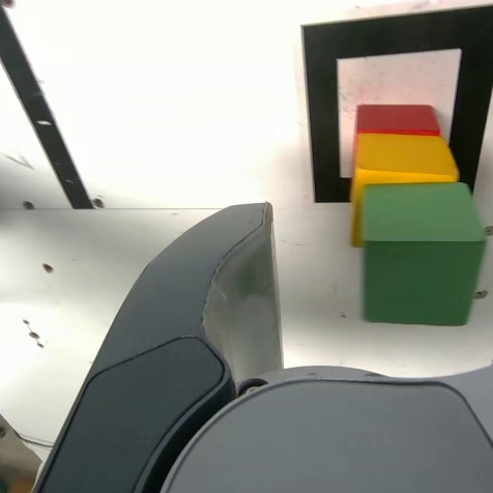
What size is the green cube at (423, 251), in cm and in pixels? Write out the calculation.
Actual size ~ 5.4 cm
Endpoints: (423, 183), (423, 323)
Size in the image = 323 - 183 = 140 px
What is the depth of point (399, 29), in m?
0.20
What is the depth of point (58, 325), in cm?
41.5
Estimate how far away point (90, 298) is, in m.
0.38
